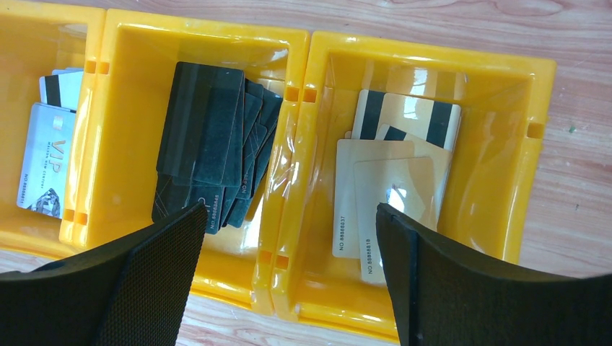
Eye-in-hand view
The camera is separated from the surface at x=342, y=63 by 7.0 inches.
In the real scene, the surface at x=80, y=324 and the surface at x=597, y=77 are separated by 12.0 inches, point to point.
In this image, the depth of the surface at x=169, y=28 is roughly 6.8 inches.
Of the pair the surface at x=80, y=324 and the surface at x=255, y=280, the one farther out is the surface at x=255, y=280.
Of the two, the surface at x=103, y=65 and the surface at x=597, y=77, the one nearest the camera is the surface at x=103, y=65.
As the crow flies, the surface at x=255, y=280 to the surface at x=103, y=65 is 5.9 inches.
A string stretched from the surface at x=169, y=28 to the surface at x=342, y=63 would measure 3.9 inches.
The surface at x=86, y=261 has a depth from the camera of 3.1 inches.
